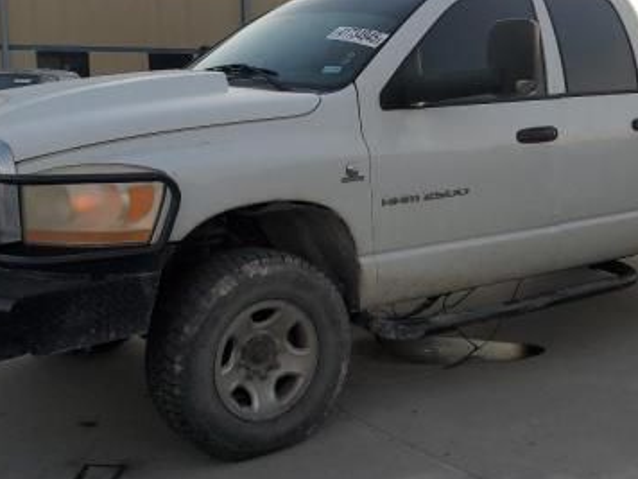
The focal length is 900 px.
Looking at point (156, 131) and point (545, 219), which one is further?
point (545, 219)

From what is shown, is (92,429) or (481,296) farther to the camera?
(481,296)

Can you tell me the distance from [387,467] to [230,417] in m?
0.66

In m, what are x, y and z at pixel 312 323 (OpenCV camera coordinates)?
(-0.02, 0.35, 3.77)

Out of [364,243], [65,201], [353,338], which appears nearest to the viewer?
[65,201]

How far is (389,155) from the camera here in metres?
3.86

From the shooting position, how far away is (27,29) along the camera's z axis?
27.4m

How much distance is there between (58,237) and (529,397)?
237 centimetres

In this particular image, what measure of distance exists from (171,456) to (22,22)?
2594cm

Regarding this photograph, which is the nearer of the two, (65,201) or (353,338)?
(65,201)

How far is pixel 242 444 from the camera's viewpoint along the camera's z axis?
3.63 metres

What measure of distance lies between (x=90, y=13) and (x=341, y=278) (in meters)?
26.5

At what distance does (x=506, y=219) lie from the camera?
429cm

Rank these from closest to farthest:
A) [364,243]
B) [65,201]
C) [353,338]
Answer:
[65,201] < [364,243] < [353,338]

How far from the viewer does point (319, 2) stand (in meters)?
4.73

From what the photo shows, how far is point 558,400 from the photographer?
430 cm

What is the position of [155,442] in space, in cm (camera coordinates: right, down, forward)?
(-71, 88, 397)

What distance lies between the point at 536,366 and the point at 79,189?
271 cm

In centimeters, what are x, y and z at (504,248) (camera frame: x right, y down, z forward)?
(89, 4, 431)

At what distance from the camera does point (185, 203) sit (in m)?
3.35

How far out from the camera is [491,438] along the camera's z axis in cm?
389

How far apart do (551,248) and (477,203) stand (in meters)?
0.60

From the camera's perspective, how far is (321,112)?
146 inches
